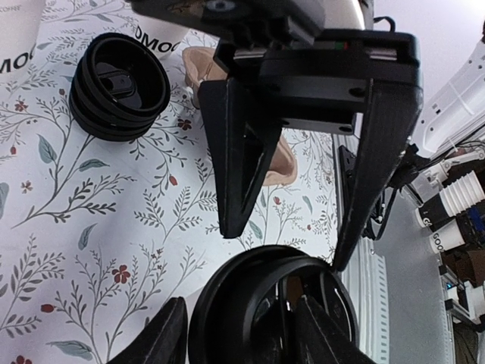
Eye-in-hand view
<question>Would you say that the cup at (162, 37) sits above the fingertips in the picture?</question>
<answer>Yes.</answer>
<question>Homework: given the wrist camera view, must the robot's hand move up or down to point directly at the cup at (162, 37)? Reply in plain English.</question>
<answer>Looks like up.</answer>
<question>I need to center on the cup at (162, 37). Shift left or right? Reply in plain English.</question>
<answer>That's left.</answer>
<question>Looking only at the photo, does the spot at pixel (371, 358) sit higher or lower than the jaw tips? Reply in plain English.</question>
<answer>The spot at pixel (371, 358) is lower in the photo.</answer>
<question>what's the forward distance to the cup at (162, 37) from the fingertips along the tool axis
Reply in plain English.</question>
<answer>The cup at (162, 37): 27.6 centimetres.</answer>
